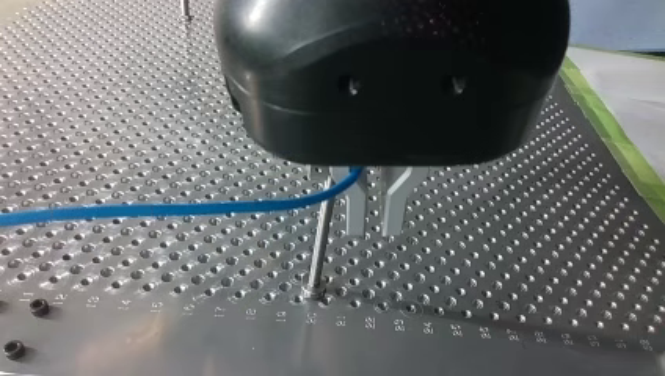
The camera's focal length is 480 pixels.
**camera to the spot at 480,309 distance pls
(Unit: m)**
It's roughly 0.344 metres from the lens.

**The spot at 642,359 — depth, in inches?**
13.0 inches or so.

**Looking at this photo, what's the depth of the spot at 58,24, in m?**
The depth is 0.613 metres.

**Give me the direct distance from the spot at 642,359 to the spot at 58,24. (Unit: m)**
0.720 metres

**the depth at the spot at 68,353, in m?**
I'd estimate 0.276 metres.

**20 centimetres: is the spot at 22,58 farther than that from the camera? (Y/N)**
Y.

